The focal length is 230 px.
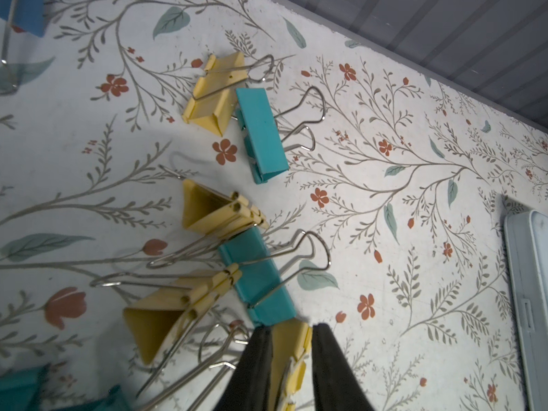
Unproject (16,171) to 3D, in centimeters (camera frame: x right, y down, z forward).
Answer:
(-12.1, -1.5, 11.7)

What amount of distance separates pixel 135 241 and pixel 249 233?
5.9 centimetres

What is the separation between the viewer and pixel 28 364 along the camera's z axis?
10.3 centimetres

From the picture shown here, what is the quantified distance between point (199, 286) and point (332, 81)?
0.629ft

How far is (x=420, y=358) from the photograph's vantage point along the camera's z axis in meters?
0.166

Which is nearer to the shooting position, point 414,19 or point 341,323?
point 341,323

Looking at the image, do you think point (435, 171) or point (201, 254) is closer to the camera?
point (201, 254)

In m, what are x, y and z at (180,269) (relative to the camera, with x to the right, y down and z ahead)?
(-0.050, 0.033, 0.129)

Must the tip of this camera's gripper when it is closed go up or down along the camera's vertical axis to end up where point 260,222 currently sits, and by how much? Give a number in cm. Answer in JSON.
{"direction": "up", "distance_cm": 4.1}

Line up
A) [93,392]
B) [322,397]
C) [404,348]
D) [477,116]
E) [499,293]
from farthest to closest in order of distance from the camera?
1. [477,116]
2. [499,293]
3. [404,348]
4. [93,392]
5. [322,397]

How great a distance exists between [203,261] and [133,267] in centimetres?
3.4

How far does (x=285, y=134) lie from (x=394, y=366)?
0.175m

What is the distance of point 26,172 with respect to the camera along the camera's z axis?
0.387ft

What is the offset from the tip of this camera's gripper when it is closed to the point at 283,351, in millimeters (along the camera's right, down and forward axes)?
(-1, 20, 23)

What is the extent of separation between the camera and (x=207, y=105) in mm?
141

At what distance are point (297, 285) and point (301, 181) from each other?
0.069 metres

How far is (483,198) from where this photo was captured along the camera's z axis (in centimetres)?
24.1

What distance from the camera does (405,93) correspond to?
23.7 cm

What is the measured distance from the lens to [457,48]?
27.3cm

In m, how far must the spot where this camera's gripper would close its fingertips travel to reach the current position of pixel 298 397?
0.066

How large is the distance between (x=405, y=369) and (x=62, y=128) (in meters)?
0.255

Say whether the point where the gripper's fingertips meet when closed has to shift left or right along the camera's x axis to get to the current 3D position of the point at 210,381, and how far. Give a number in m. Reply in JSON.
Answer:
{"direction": "left", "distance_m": 0.039}

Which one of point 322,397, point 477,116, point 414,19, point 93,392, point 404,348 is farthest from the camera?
point 477,116

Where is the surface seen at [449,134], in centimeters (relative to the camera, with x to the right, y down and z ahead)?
(19.9, -7.5, 24.7)

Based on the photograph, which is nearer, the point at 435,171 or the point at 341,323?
the point at 341,323

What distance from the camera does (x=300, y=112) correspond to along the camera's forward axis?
183mm

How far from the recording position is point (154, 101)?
0.146 m
